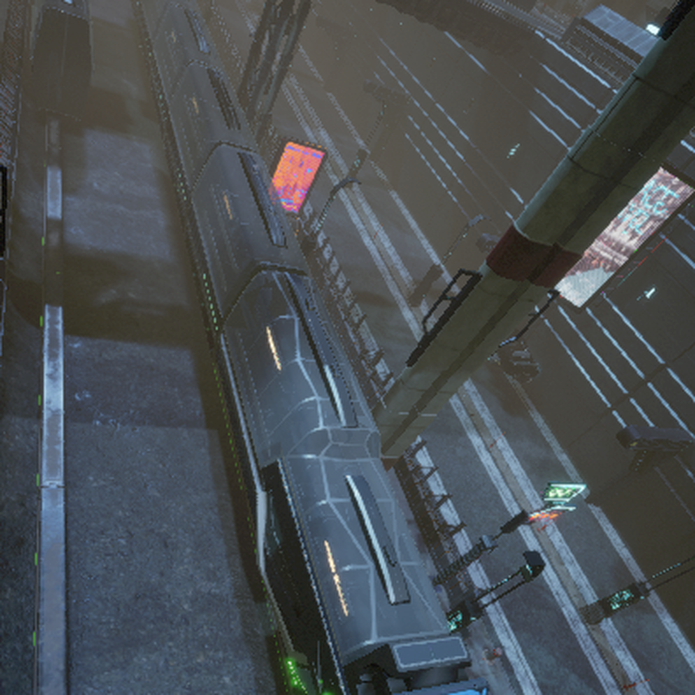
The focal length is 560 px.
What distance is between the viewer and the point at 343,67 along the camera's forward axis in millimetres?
52664

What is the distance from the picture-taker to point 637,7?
46.2 metres

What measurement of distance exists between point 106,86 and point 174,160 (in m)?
13.2

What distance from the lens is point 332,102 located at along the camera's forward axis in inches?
2036

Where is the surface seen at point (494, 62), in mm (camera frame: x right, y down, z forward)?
(8088, -16159, 36454)

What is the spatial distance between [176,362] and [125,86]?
25.4 meters

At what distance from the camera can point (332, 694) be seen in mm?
11579

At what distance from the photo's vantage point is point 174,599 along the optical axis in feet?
49.4

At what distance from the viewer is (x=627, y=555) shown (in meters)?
24.7

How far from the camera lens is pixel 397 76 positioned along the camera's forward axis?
45.2 meters

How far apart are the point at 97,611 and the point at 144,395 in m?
8.29

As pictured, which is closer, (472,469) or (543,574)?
(543,574)

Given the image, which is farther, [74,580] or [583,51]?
[583,51]

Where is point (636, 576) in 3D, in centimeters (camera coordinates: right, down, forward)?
(1177, 961, 2396)

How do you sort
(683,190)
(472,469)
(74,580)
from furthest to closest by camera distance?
(683,190), (472,469), (74,580)

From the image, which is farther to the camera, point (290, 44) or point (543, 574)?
point (290, 44)

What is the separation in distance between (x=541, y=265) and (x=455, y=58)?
94.1 ft

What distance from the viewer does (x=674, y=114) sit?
1353 centimetres

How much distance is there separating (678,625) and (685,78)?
2023 centimetres

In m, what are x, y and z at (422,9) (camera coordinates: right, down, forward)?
(3.41, -16.69, 31.51)

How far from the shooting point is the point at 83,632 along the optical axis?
13.2m

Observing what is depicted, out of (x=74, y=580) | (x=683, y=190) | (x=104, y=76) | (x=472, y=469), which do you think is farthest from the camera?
(x=104, y=76)

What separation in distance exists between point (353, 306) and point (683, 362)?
13.8 meters
